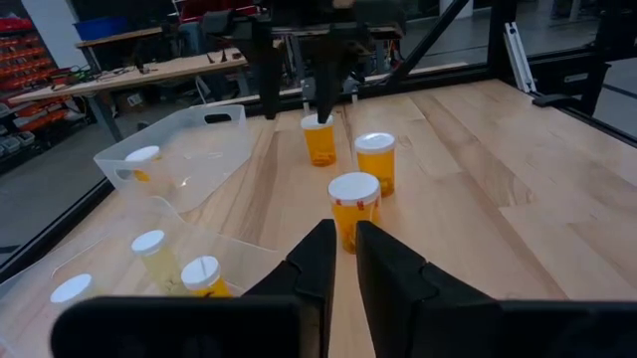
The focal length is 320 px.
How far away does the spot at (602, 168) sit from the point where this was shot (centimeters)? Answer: 36.3 cm
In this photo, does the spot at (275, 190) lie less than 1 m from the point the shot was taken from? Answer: yes
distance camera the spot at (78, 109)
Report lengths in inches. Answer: 156.7 in
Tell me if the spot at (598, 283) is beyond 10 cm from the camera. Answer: yes
